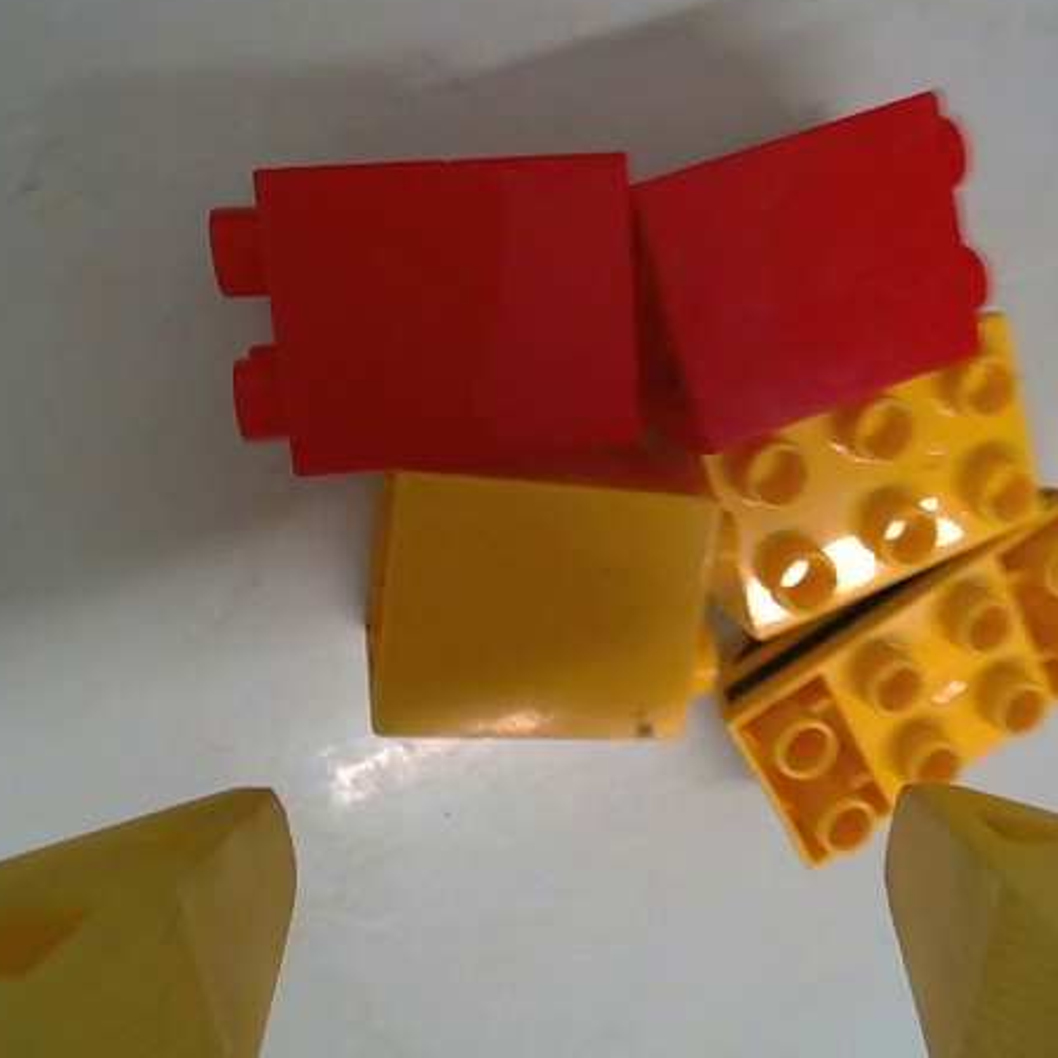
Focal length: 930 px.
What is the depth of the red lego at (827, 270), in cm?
11.0
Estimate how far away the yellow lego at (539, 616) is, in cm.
11.4
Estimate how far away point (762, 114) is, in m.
0.13
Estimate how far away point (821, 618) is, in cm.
14.0
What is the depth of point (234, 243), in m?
0.09
